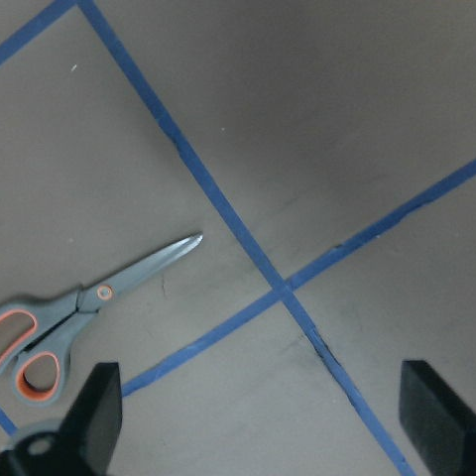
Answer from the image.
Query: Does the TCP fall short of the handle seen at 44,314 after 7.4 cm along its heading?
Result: Yes
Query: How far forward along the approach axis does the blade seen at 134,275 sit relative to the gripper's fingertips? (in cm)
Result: About 17 cm
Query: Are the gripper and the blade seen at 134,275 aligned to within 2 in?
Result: No
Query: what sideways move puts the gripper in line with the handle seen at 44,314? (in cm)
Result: Left by 14 cm
